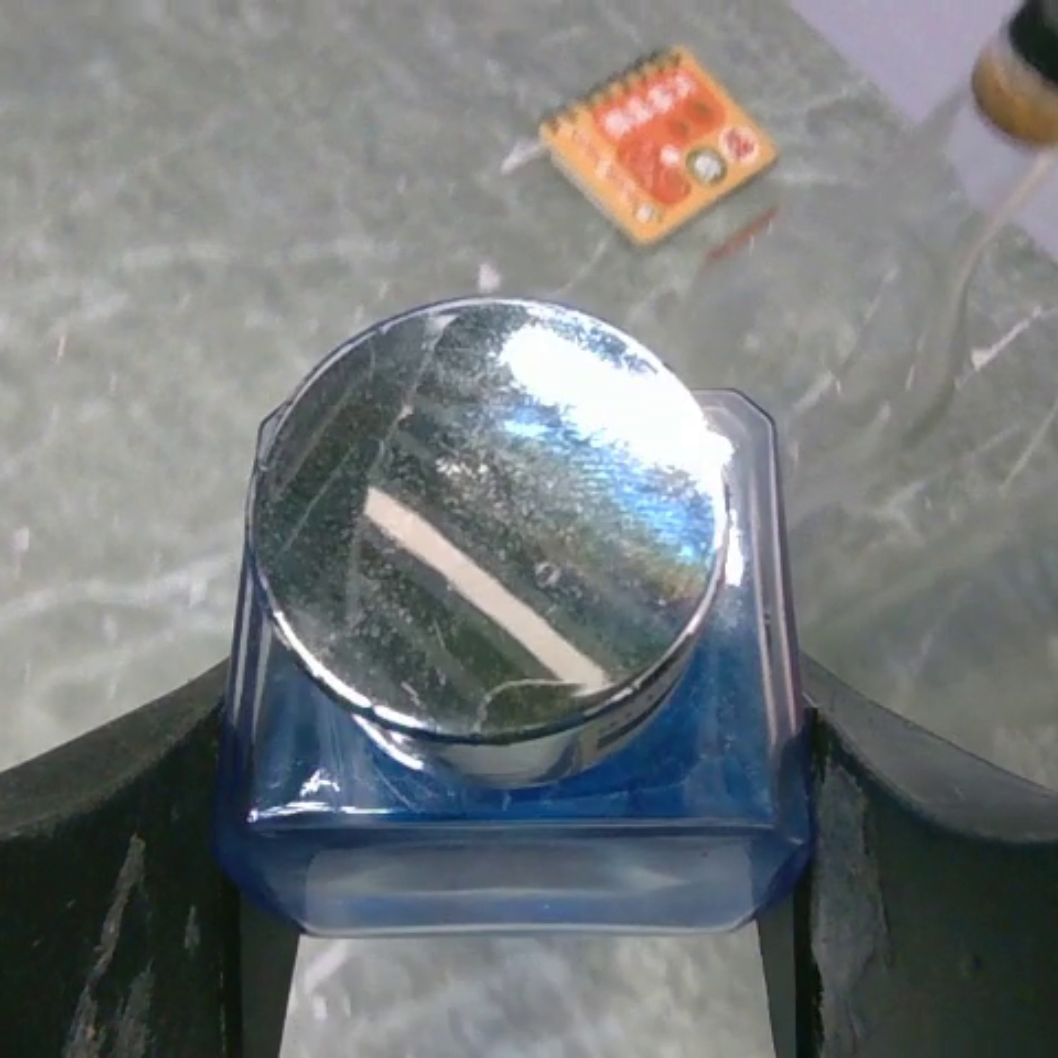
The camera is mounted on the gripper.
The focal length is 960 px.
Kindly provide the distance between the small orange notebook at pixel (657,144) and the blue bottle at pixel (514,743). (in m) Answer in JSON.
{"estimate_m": 0.457}
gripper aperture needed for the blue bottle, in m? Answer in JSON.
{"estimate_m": 0.058}
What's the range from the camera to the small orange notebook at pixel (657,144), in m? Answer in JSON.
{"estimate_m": 0.479}
